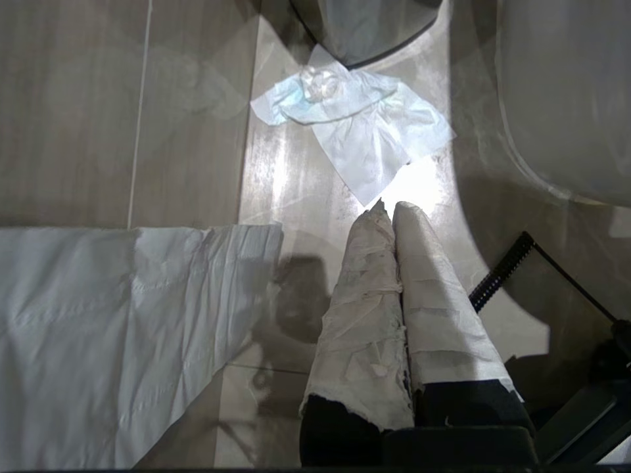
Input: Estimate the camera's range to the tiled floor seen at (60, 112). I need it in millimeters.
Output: 287 mm
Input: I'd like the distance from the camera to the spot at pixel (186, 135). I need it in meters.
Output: 0.462 m
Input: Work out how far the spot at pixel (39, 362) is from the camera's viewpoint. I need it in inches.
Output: 4.8 in
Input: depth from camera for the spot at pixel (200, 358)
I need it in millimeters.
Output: 253 mm
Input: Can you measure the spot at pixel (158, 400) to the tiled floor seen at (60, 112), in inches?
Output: 7.9 in
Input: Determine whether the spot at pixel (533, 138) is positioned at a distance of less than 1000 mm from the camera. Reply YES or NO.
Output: YES
